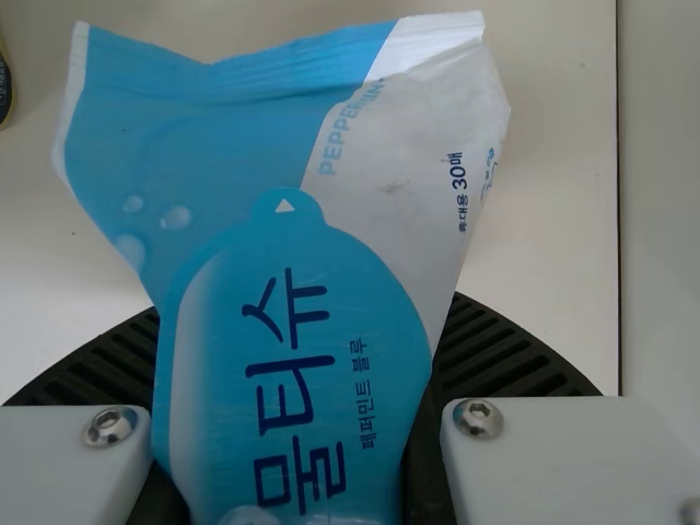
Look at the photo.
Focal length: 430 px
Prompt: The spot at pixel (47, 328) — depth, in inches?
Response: 4.8 inches

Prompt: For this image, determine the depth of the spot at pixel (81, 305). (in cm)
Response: 12.3 centimetres

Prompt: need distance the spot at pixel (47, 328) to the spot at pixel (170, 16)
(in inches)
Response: 3.7 inches

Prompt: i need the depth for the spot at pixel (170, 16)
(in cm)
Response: 11.4 centimetres

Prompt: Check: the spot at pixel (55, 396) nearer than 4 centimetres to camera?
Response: no

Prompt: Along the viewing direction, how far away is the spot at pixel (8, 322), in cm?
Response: 12.2 centimetres

